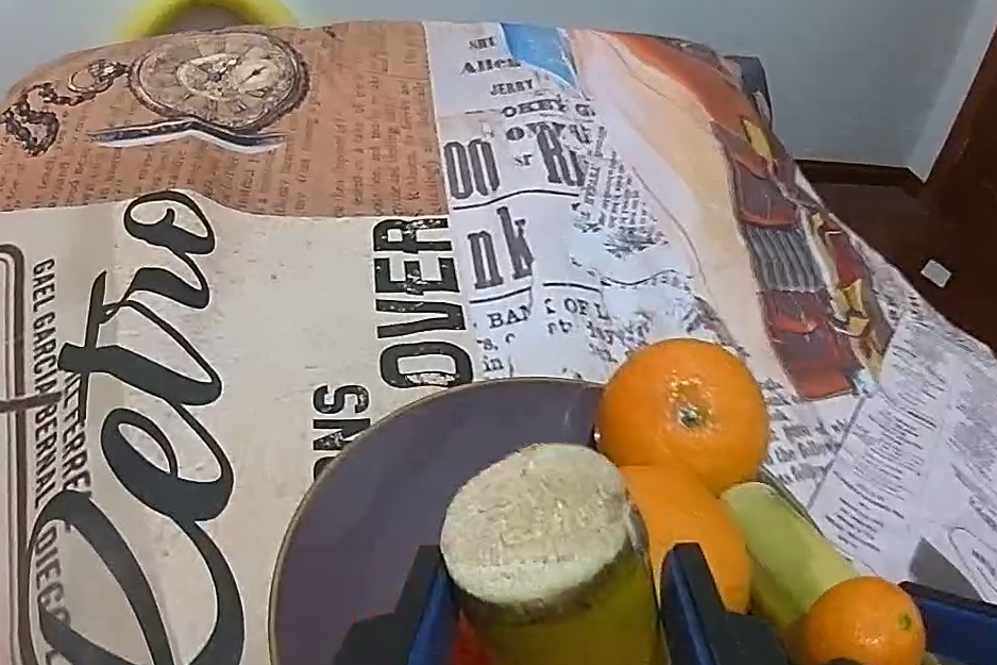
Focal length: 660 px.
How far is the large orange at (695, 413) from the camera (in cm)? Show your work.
Real size: about 5.9 cm
Edges: (606, 387), (767, 434)
Size in the image = sqrt((767 - 606)^2 + (434 - 387)^2) = 168 px
Depth = focal length * real size / size in the image = 660 * 5.9 / 168 = 23.2 cm
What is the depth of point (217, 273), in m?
0.273
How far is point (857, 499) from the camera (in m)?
0.266
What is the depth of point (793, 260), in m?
0.385
